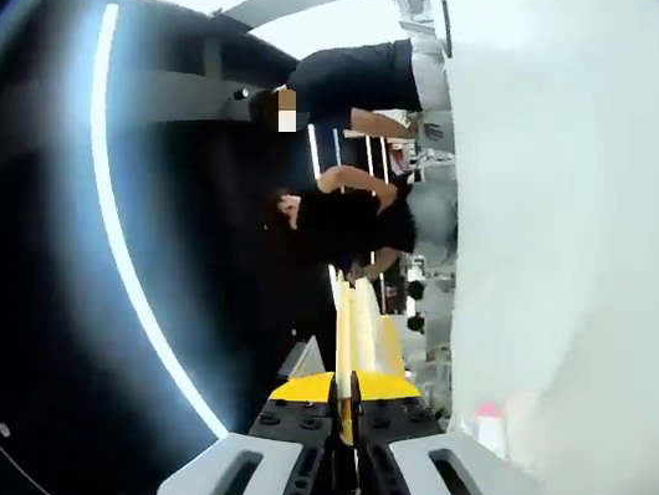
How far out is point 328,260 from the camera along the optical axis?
1374mm

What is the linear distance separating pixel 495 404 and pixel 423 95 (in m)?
1.064

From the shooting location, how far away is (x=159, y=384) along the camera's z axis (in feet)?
5.338

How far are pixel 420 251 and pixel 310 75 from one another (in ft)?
3.180

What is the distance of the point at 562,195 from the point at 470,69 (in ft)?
1.475

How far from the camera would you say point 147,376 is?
1.552 metres

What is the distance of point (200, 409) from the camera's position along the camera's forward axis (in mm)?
1662

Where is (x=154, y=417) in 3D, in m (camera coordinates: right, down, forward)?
(-1.507, 1.417, 1.508)

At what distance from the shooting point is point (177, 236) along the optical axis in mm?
2093

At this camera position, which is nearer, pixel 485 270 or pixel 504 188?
pixel 504 188

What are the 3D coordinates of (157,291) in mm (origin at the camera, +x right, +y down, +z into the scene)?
(-1468, 363, 1865)

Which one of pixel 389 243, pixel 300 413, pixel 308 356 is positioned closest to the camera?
pixel 300 413

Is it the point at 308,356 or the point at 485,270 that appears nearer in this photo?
the point at 485,270

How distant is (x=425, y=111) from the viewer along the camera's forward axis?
1.009 meters

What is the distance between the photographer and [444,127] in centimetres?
101.4

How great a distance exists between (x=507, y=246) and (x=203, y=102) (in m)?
2.950

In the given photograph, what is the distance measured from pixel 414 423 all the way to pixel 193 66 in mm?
3194

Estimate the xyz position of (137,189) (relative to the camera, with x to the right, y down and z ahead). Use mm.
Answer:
(-1594, -487, 1714)

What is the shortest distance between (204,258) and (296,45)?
3.347 m

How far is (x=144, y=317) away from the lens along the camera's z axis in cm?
138.7

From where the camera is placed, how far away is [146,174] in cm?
177.9

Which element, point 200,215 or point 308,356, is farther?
point 308,356

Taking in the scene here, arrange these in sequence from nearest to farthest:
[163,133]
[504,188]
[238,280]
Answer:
1. [504,188]
2. [163,133]
3. [238,280]
